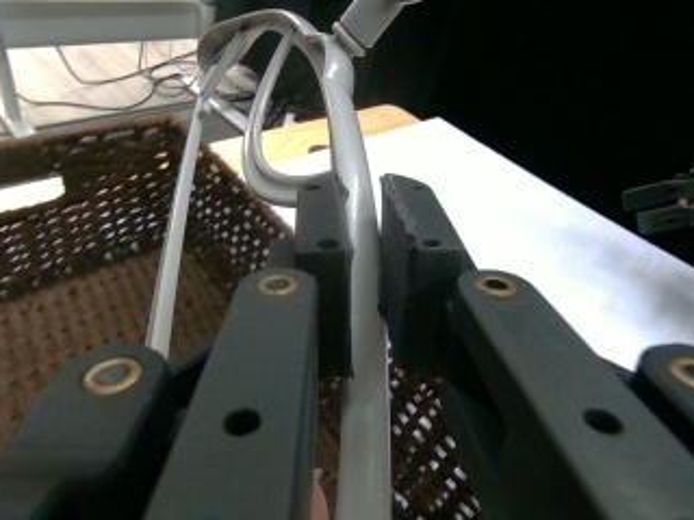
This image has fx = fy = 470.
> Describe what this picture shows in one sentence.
A dark gripper with two jaws is closed around a pale grey plastic clothes hanger, above a brown woven basket and next to a white surface.
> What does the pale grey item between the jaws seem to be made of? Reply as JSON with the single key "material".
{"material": "plastic"}
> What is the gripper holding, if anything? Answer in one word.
Hanger
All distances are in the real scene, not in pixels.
> Please give distance of the point at (395, 401) from the point at (647, 226).
~15.1 inches
> please estimate depth for the basket at (5, 282)
~13.5 inches
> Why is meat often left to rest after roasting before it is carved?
Resting helps the meat keep more of its juices when it is cut.
